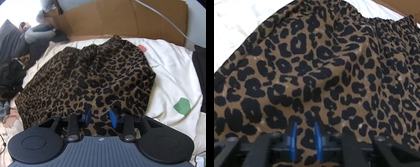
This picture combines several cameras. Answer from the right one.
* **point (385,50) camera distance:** 35.9 cm
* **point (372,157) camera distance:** 8.7 cm
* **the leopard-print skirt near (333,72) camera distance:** 27.5 cm
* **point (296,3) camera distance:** 32.7 cm
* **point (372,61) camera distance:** 32.6 cm
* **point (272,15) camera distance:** 30.0 cm
